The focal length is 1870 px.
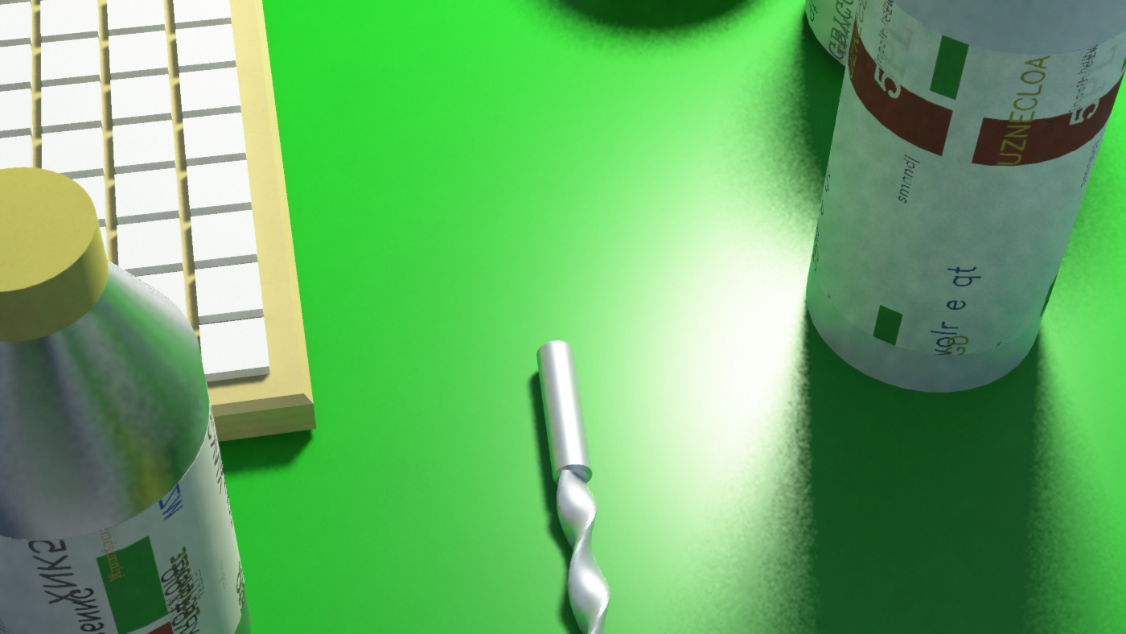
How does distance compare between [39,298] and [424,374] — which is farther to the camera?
[424,374]

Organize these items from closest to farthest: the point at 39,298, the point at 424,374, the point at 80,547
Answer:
the point at 39,298 < the point at 80,547 < the point at 424,374

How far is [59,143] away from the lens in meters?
0.506

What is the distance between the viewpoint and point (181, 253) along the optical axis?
481 millimetres

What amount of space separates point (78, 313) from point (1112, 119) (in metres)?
0.336

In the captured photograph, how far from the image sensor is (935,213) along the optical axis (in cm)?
43.2

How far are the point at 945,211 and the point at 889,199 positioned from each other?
1.4 centimetres

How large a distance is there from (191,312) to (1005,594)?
21.1cm

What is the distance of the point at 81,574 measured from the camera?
35.6 centimetres

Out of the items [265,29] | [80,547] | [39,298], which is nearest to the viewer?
[39,298]

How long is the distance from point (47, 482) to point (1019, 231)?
22.8 centimetres

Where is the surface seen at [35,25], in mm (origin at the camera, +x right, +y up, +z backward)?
(-153, 85, -543)

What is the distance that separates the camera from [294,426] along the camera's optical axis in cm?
46.1

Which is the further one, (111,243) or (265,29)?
(265,29)

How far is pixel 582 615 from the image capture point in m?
0.426

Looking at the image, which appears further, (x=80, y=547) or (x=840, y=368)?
(x=840, y=368)

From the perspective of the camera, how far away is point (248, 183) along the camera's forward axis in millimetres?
498

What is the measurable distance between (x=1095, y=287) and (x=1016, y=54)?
13.0 centimetres

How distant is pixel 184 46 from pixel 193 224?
0.071 m

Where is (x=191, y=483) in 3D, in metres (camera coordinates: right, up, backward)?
(-0.072, -0.032, -0.361)

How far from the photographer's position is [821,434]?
469 millimetres

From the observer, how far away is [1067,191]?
0.434 m

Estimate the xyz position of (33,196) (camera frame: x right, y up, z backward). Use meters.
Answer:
(-0.093, 0.021, -0.329)
